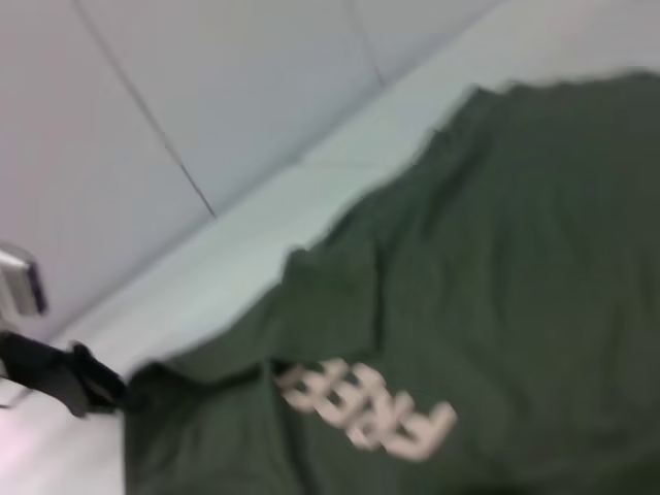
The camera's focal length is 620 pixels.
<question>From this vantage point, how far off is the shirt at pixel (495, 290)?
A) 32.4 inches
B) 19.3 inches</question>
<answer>B)</answer>
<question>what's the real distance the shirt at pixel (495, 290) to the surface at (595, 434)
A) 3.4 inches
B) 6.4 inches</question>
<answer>B)</answer>
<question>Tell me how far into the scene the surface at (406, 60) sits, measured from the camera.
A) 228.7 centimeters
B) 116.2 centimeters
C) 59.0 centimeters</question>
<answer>B)</answer>
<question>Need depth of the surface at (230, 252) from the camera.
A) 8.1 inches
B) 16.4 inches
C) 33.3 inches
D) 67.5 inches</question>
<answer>C)</answer>
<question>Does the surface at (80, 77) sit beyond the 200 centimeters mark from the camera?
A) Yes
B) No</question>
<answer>B)</answer>
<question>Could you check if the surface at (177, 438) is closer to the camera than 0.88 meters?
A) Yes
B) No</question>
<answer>A)</answer>
